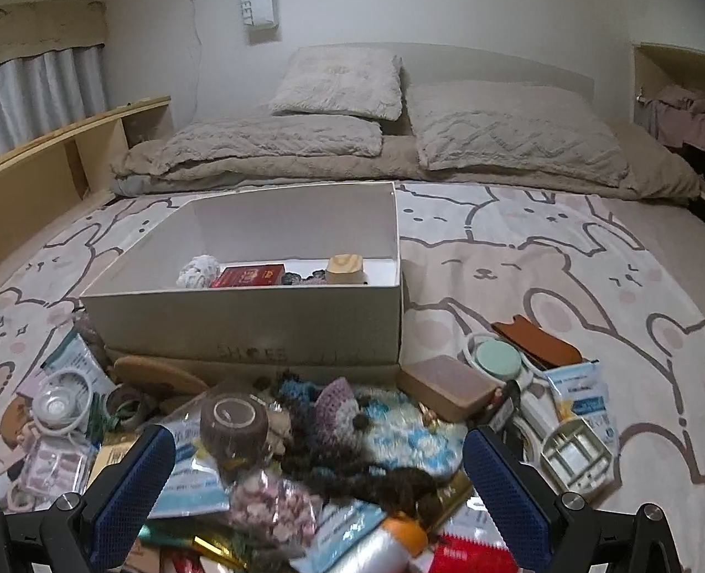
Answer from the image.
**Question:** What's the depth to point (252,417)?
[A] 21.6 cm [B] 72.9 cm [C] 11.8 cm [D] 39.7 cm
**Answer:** A

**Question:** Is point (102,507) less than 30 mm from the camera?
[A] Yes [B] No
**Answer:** B

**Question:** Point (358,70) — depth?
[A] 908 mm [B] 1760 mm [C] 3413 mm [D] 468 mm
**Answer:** A

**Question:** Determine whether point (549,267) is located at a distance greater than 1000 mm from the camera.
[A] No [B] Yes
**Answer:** A

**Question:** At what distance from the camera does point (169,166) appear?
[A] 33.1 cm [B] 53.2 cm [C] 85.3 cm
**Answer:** C

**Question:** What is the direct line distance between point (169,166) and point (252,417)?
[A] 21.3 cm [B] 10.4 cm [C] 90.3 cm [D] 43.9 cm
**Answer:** C

